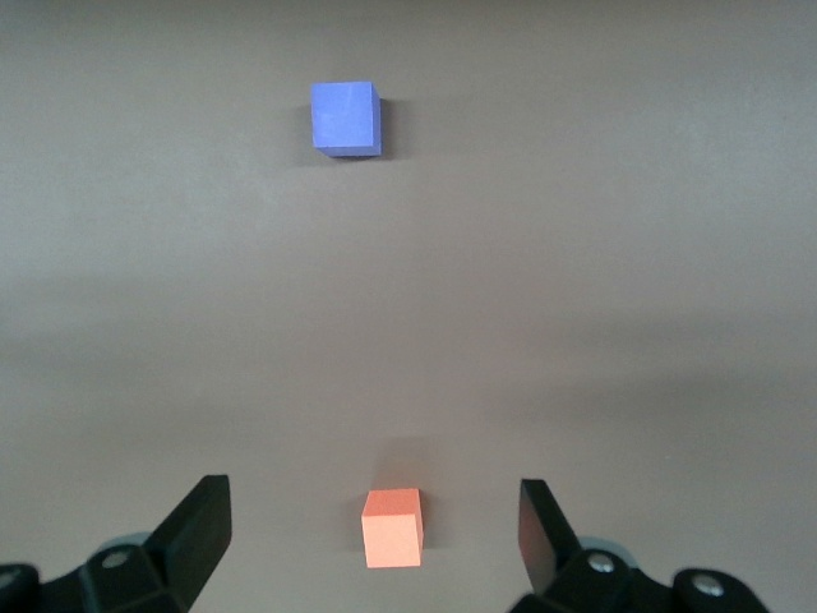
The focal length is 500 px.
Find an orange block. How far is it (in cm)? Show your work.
Location: (393, 526)
Edge pixels: (361, 528), (423, 528)
Apparent size = 423 − 361 = 62 px
Actual size ≈ 6.9 cm
Depth = focal length × actual size ÷ apparent size = 500 × 6.9 ÷ 62 = 55.6 cm
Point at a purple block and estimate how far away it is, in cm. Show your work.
Location: (345, 118)
Edge pixels: (346, 82), (346, 157)
Apparent size = 157 − 82 = 75 px
Actual size ≈ 7.2 cm
Depth = focal length × actual size ÷ apparent size = 500 × 7.2 ÷ 75 = 48.0 cm
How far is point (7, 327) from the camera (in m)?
0.593
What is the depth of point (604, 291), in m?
0.544
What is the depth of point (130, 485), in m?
0.617
